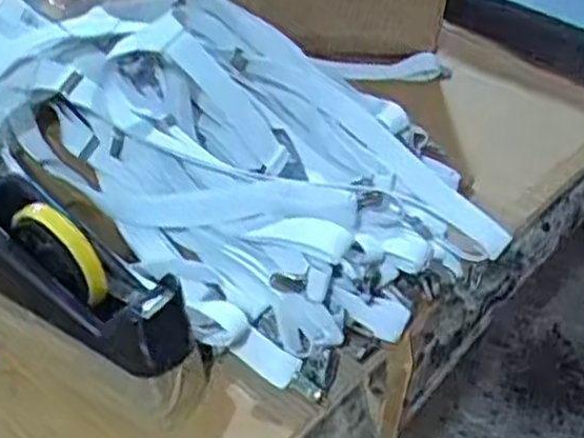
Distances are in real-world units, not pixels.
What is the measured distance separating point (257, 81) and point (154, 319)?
1.080 feet

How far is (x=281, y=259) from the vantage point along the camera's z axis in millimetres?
610

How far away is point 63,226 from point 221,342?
0.456 ft

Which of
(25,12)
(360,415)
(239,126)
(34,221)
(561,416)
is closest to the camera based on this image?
(34,221)

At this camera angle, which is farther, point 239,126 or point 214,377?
point 239,126

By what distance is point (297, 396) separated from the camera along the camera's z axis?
1.908 ft

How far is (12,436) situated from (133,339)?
0.112 m

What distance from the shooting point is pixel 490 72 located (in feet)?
2.988

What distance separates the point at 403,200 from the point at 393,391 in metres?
0.164

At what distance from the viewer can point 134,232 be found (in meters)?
0.688

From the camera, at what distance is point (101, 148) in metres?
0.715

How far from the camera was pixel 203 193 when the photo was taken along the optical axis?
0.681 m

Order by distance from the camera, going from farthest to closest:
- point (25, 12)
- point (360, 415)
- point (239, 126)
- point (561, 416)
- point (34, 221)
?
point (561, 416), point (25, 12), point (239, 126), point (360, 415), point (34, 221)

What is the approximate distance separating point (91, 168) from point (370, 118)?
0.876 feet

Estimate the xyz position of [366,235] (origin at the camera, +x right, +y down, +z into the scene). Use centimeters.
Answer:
(6.0, 1.3, 64.2)

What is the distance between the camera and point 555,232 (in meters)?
0.796

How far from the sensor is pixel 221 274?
63.2 centimetres

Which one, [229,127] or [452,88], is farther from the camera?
[452,88]

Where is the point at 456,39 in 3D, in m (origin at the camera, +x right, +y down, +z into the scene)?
(0.192, -0.210, 0.935)

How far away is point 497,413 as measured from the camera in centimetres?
153.3

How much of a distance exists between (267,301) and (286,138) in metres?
0.213

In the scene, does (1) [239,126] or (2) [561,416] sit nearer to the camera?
(1) [239,126]

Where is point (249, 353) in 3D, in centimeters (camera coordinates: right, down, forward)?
(-3.2, 10.1, 60.3)
